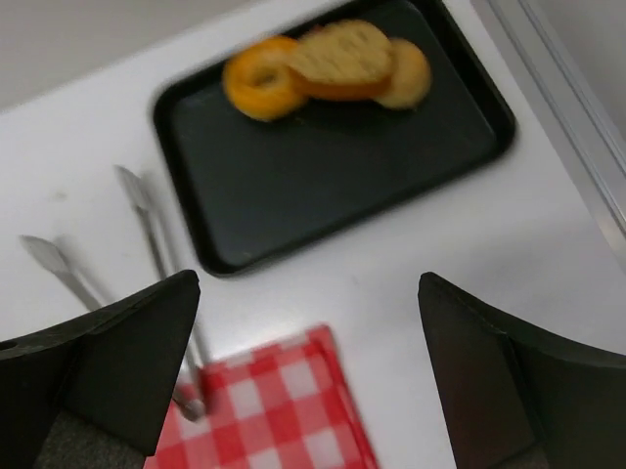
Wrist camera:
Which one's nearer, the point at column 173, row 445 or the point at column 3, row 169?
the point at column 173, row 445
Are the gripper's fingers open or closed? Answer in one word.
Open
Calculate the distance from the black tray near column 333, row 166 to the slice near column 342, row 57.
4.1 inches
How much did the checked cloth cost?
The photo can't show what the cloth cost.
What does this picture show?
Dark gripper fingers are above a white surface that holds a black tray with bread-like items in it, two silver utensils and a red and white checked cloth.
Find the depth of the roll near column 413, row 73.
14.5 inches
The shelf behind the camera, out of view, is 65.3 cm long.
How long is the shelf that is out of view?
65.3 cm
